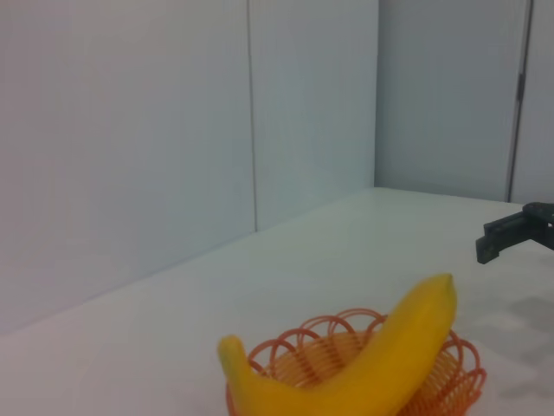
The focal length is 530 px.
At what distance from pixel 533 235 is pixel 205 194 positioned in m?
0.376

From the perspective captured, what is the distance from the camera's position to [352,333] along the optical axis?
0.401 metres

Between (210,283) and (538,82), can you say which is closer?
(210,283)

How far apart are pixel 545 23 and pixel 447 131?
220 millimetres

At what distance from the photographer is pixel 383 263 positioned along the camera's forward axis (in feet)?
2.057

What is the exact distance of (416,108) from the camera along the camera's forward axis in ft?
3.145

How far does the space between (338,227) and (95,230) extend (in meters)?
0.360

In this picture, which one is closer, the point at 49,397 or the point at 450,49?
the point at 49,397

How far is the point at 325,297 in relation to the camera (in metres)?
0.537

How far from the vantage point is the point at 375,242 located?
0.703 metres

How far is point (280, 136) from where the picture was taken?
76.4 centimetres

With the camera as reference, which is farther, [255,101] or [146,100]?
[255,101]

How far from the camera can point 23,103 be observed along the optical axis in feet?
1.506

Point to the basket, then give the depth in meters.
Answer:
(454, 381), 0.340 meters

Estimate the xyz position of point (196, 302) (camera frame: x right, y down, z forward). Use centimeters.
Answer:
(-7.6, 9.4, 53.4)

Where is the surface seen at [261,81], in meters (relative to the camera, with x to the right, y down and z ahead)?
(-0.013, -0.173, 0.712)

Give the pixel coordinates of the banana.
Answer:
[363,373]

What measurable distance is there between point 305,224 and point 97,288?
13.31 inches

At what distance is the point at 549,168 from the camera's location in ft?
2.791
